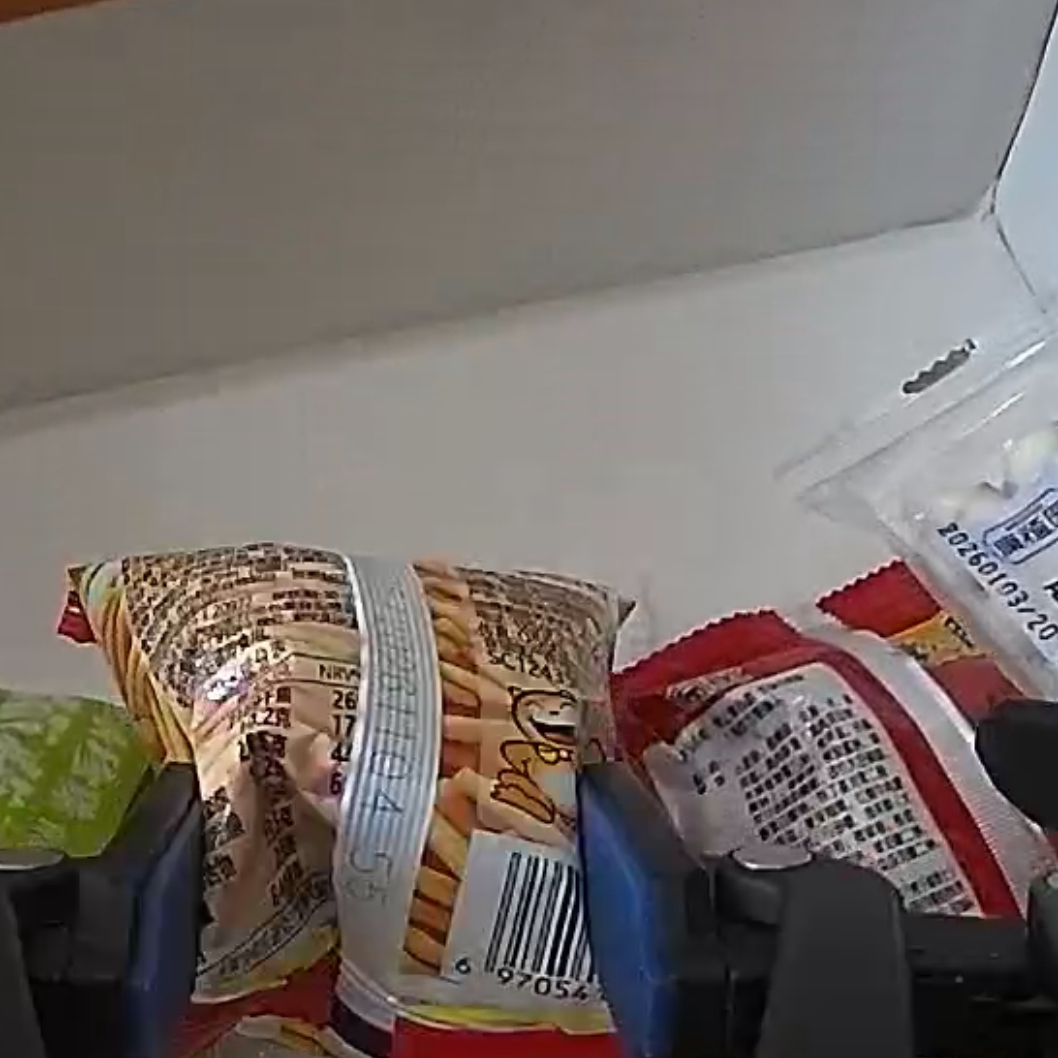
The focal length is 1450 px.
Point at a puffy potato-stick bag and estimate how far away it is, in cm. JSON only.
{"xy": [388, 731], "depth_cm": 14.0}
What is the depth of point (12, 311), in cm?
26.9
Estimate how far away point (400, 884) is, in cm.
13.3
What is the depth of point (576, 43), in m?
0.251
